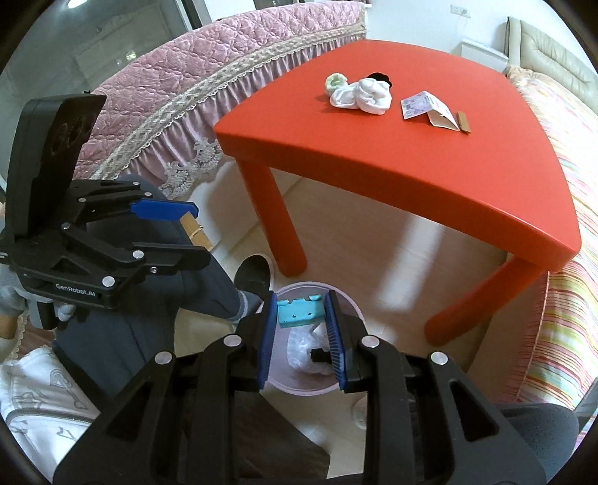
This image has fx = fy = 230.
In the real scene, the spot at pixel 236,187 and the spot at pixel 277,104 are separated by 34.7cm, point to point.
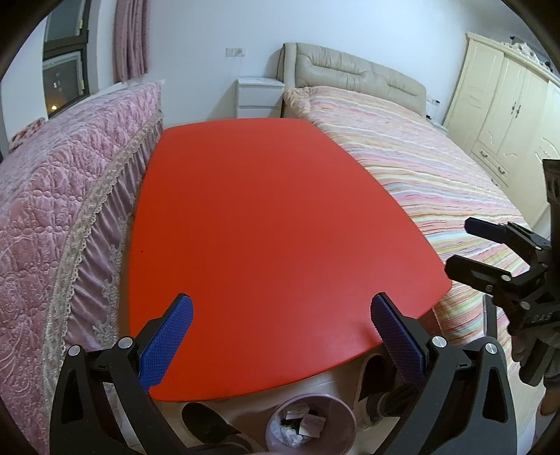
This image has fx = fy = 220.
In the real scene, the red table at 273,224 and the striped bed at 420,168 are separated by 80.0cm, point to point.
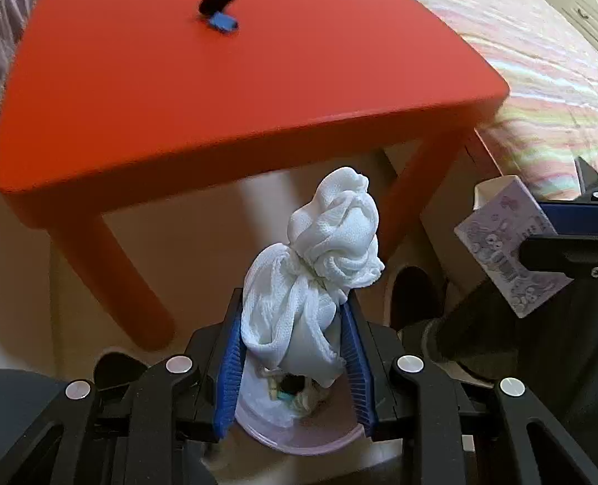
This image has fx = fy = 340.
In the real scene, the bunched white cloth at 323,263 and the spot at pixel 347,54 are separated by 25.2cm, point to point.
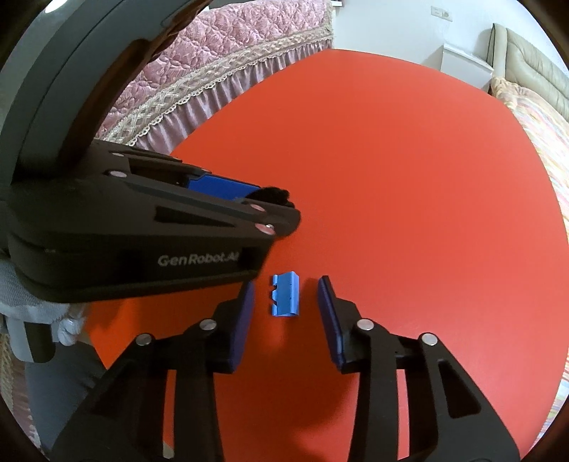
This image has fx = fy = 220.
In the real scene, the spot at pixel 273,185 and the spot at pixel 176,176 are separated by 8.2cm, point to point.
